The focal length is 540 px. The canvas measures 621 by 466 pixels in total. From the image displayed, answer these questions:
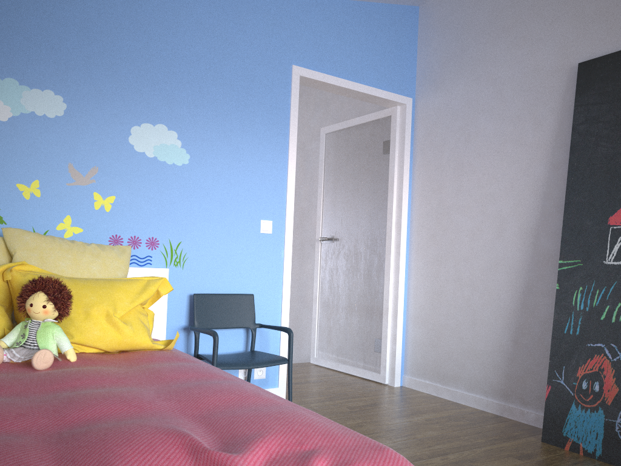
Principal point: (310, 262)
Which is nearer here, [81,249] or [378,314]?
[81,249]

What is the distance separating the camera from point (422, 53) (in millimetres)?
3952

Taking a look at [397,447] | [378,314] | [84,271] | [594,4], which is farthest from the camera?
[378,314]

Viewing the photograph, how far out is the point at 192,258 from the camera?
10.1ft

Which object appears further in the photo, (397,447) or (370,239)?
(370,239)

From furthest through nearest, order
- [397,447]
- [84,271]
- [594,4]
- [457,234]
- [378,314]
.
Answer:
[378,314], [457,234], [594,4], [397,447], [84,271]

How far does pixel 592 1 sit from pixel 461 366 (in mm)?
2239

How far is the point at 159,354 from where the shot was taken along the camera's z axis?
7.17ft

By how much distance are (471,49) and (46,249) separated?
287 centimetres

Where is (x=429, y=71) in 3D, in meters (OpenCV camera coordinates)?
(0.86, -1.39, 3.89)

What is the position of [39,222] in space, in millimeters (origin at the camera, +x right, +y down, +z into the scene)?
(-1340, -198, 2651)

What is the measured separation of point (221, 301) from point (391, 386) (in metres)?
1.55

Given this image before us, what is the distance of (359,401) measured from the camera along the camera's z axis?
3454 millimetres

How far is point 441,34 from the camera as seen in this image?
3.80 m

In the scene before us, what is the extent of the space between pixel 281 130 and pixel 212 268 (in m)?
0.98

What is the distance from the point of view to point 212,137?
314 cm

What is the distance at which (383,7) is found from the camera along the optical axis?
3818 mm

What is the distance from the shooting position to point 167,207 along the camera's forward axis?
300cm

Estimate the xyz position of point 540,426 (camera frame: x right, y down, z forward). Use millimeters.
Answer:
(1294, 926, 3027)

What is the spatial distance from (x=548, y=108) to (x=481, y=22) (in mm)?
848

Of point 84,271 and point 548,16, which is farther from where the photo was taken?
point 548,16

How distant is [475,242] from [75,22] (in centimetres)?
262

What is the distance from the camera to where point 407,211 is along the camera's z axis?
13.0 feet
